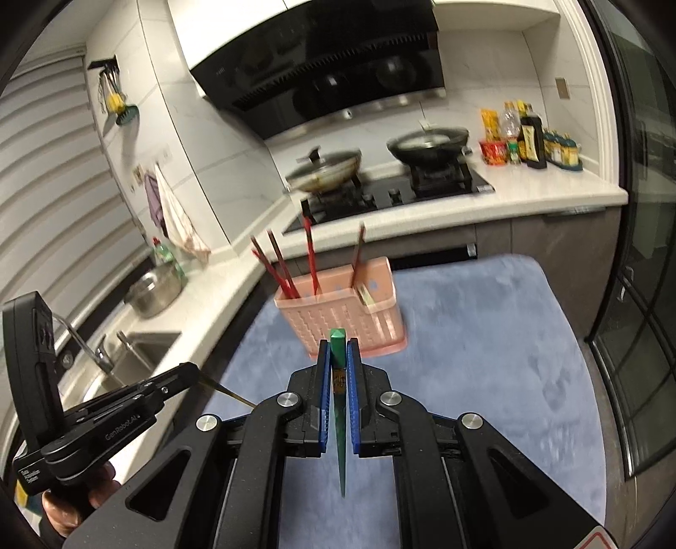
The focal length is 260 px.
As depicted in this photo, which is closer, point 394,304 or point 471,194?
point 394,304

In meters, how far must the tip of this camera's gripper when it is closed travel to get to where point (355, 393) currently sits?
0.046

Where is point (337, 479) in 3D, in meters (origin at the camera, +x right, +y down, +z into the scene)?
(-0.003, 0.267, 0.284)

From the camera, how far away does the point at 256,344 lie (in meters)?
0.577

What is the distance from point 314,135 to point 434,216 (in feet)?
2.629

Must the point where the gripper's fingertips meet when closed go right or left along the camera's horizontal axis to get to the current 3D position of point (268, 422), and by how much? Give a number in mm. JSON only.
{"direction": "left", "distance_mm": 22}

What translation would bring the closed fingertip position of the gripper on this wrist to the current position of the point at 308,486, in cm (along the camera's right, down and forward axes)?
(-4.5, 24.8, 15.6)

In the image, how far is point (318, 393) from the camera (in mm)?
83

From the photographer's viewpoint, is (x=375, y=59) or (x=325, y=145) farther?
(x=325, y=145)

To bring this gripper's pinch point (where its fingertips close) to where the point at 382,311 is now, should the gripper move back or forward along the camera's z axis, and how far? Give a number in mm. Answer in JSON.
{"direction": "forward", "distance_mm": 262}

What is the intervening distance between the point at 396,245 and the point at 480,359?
0.478 m

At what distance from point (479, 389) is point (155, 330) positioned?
2.932 ft

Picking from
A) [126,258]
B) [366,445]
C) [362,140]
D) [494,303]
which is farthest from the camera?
[362,140]

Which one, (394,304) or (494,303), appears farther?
(494,303)

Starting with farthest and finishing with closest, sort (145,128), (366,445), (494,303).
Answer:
(145,128) → (494,303) → (366,445)

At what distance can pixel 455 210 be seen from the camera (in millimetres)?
660

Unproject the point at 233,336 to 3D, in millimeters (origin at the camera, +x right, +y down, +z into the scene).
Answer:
(-293, 144, 669)

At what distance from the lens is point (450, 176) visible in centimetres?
84.3

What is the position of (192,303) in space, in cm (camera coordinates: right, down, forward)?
(-47.3, 6.3, 74.4)

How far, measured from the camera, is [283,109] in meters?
0.946

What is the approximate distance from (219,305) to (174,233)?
1.369ft

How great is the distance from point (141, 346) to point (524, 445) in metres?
1.050

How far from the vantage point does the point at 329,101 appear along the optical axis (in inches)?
36.31

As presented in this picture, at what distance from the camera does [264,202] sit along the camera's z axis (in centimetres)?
114.0

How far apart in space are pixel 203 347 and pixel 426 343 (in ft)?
1.640

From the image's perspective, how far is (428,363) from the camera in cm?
39.0

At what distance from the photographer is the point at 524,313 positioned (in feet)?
1.254
